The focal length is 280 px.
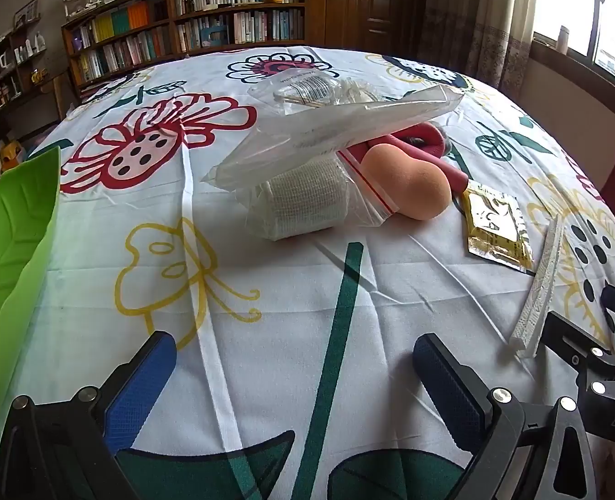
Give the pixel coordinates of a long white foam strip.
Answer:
(542, 281)

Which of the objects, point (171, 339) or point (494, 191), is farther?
point (494, 191)

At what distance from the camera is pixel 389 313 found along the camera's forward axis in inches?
4.76

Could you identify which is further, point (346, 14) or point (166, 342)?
point (346, 14)

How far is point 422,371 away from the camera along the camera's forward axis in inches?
3.85

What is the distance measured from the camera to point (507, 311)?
0.121m

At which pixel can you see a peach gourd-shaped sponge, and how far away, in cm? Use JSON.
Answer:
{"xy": [412, 180], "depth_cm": 13.5}

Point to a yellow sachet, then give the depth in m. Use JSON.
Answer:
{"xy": [496, 228], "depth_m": 0.152}

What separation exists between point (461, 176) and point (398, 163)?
0.063m

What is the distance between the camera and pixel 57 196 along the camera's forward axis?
4.83 inches

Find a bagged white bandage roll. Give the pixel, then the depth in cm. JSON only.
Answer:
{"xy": [307, 196], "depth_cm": 12.1}

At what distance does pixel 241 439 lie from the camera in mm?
85

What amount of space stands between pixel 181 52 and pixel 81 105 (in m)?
1.435

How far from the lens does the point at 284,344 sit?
11.0cm

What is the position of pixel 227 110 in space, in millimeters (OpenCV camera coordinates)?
(-72, -129, 231)

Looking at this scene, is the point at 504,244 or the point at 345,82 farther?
the point at 345,82

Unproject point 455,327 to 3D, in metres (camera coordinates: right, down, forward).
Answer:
(0.070, 0.036, 0.116)

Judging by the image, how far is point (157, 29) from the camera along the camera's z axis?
3.750ft

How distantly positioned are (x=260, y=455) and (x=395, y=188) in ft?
0.437

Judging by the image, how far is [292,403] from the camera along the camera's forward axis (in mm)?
96

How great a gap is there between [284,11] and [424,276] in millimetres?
1809
